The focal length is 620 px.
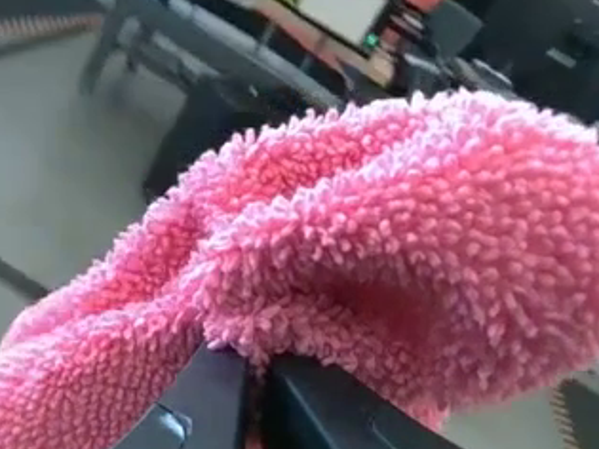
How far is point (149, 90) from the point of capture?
132.43 inches

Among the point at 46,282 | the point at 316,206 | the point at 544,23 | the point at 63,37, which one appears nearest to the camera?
the point at 316,206

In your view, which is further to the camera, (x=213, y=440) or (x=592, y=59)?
(x=592, y=59)

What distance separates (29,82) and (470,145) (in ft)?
9.719

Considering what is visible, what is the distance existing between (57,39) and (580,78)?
8.453 ft

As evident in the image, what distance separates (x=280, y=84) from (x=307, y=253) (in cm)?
260.6

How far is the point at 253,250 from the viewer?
9.4cm

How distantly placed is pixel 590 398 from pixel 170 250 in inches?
146.14

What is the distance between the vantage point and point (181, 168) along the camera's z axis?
7.703ft

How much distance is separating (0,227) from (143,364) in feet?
6.656

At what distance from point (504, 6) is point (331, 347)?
10.375ft

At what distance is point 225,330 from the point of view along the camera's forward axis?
0.304 ft

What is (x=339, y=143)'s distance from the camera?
109mm

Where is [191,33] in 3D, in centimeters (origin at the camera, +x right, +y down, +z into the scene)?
(-49.3, -85.5, 277.7)

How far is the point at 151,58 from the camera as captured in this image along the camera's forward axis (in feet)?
10.014

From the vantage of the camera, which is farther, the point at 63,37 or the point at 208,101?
the point at 63,37

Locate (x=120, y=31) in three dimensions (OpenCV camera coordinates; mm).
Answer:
(-848, -912, 2876)

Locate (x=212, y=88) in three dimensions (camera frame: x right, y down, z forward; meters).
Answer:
(-0.320, -0.485, 2.223)

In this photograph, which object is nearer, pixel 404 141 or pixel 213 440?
pixel 213 440

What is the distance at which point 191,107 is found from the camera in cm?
230.5

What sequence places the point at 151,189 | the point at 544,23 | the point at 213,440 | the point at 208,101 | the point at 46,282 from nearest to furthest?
the point at 213,440
the point at 46,282
the point at 208,101
the point at 151,189
the point at 544,23

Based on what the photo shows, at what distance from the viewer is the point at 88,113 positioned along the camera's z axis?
2804 millimetres

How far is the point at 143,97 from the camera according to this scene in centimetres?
324.4
